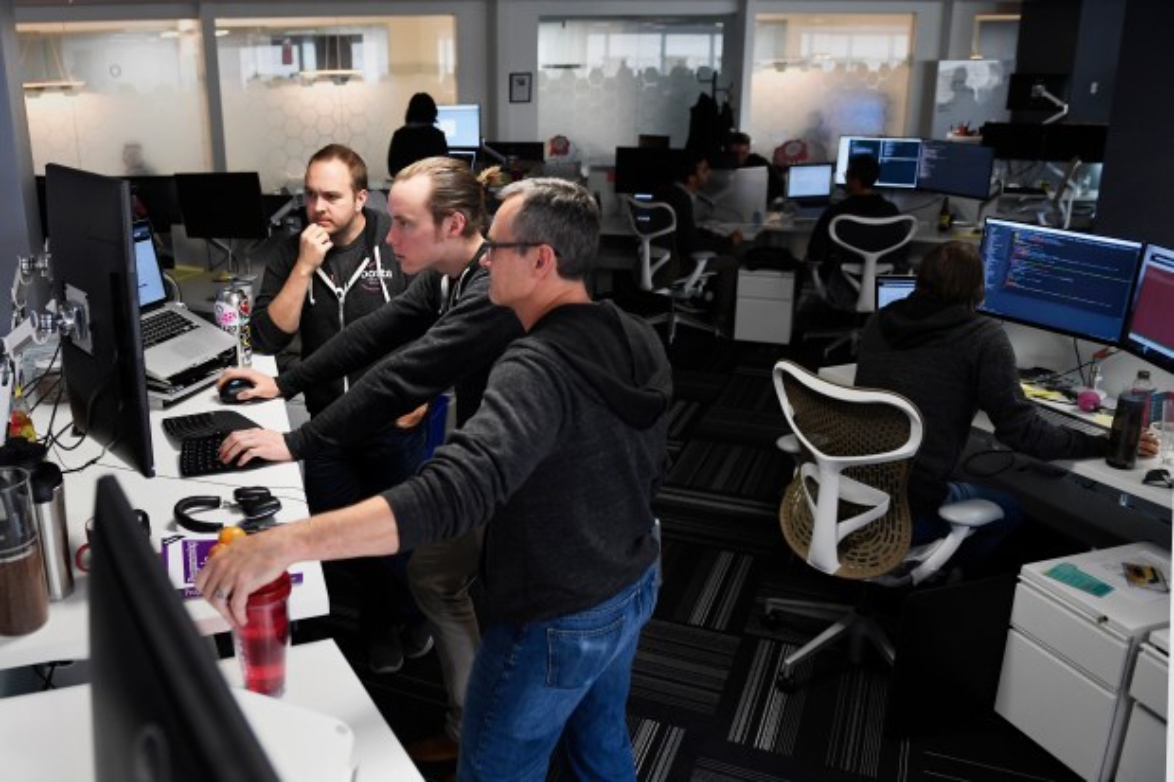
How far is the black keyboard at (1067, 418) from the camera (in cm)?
326.2
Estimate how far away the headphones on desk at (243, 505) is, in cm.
203.9
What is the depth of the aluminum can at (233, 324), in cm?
307.4
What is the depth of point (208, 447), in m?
2.30
